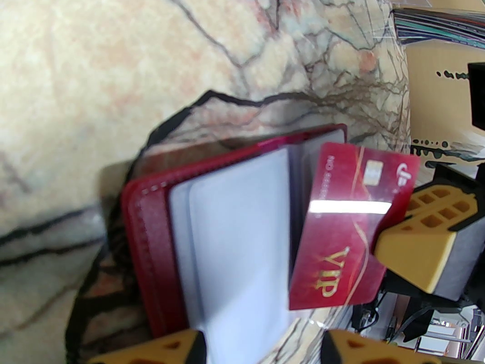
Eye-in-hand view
side offset from the gripper to the card holder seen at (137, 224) (metres; positive means right):
-0.026
pre-approach end effector alignment for the red card (metres; use signs: + is right and down):
(+0.044, -0.005)
end effector to the red card axial (metres):
0.048
